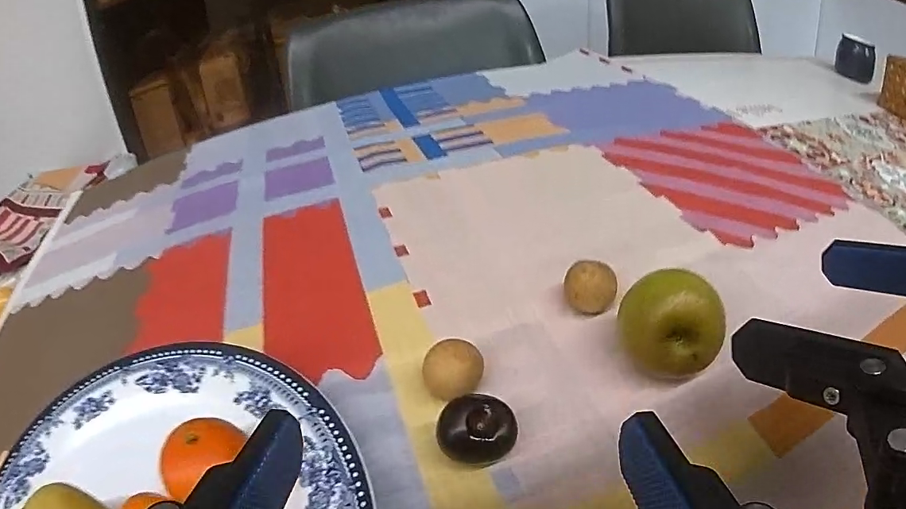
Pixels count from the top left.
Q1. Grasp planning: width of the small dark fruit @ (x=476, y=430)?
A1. around 30 millimeters

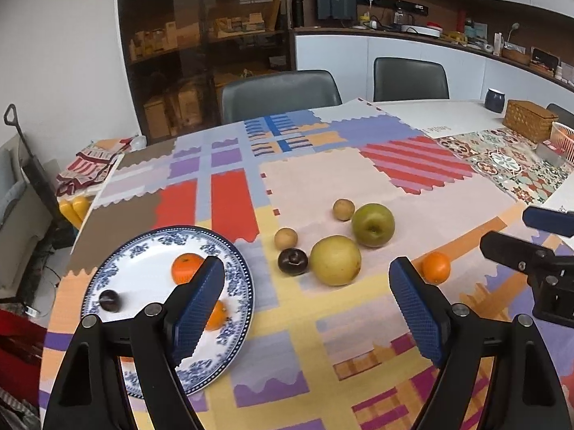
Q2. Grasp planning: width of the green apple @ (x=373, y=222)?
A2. around 46 millimeters

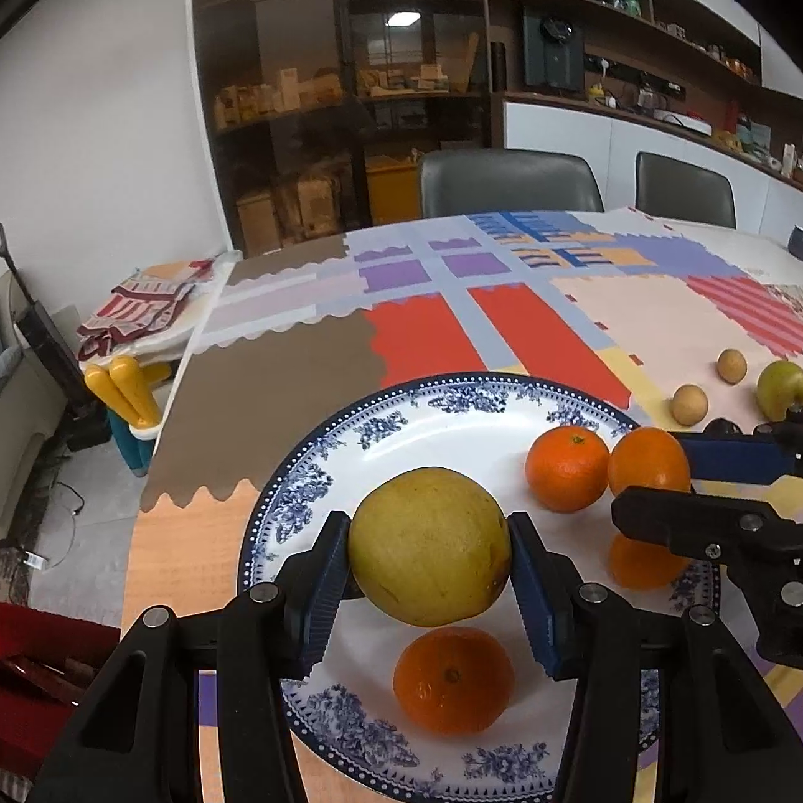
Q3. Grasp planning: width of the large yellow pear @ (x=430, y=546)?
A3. around 45 millimeters

